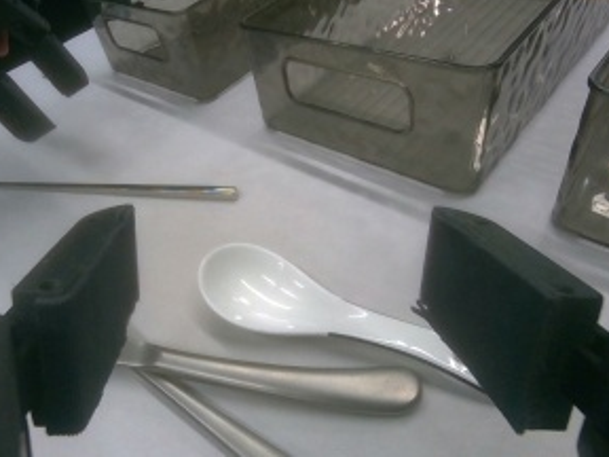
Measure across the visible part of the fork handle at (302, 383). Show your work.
Actual size ≈ 10.5 cm
Edge pixels: (159, 371), (420, 394)
Size in pixels = √((420 - 159)² + (394 - 371)²) = 262 px
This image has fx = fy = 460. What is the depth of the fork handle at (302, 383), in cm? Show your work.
Depth = focal length × actual size / size in pixels = 460 × 10.5 / 262 = 18.4 cm
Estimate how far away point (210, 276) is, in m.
0.216
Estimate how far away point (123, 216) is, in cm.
9.3
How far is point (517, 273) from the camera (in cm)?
7.4
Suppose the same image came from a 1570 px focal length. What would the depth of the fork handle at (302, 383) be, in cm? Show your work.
Depth = focal length × actual size / size in pixels = 1570 × 10.5 / 262 = 62.9 cm
